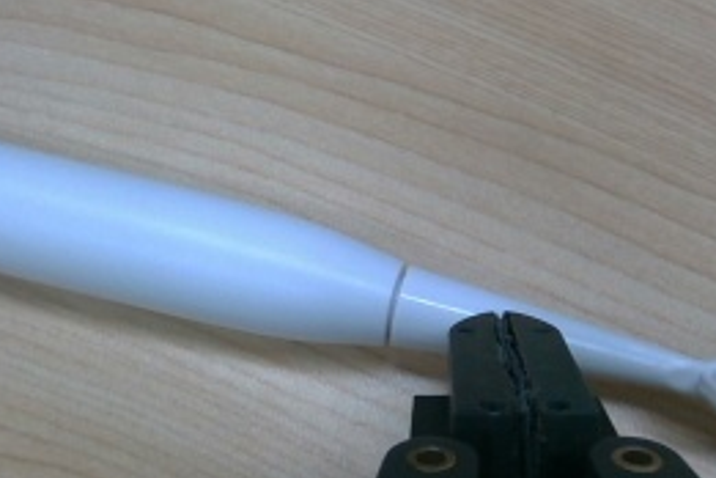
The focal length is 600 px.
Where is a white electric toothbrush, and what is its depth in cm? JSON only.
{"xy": [97, 232], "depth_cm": 11.0}
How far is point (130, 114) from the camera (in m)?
0.138
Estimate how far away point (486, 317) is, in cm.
9.6
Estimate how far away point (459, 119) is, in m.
0.140
